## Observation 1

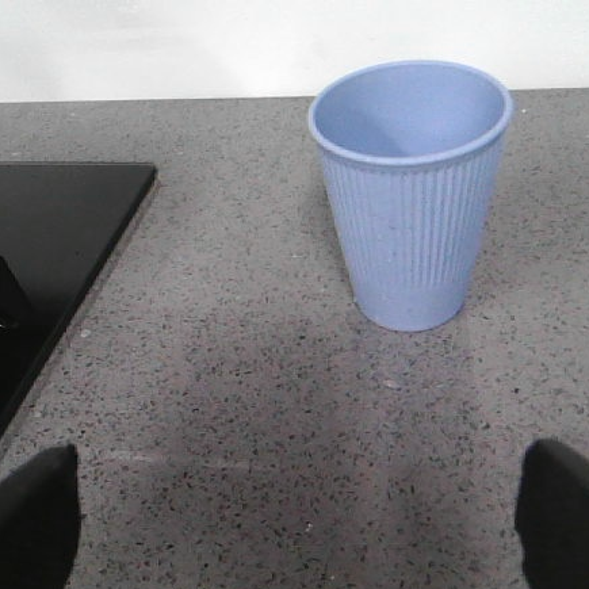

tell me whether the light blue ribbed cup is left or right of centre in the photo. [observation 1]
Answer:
Right
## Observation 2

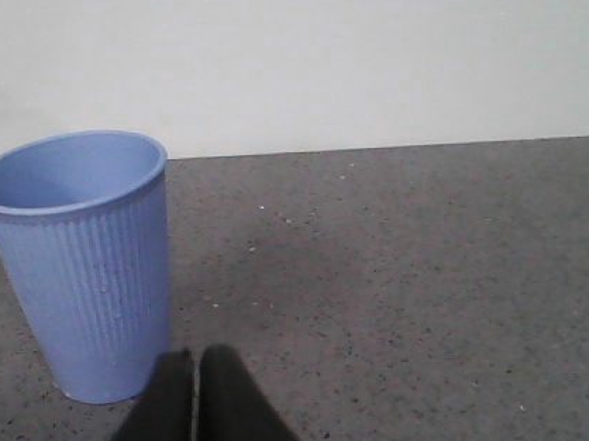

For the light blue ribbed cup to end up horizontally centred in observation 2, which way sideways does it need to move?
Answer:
Right
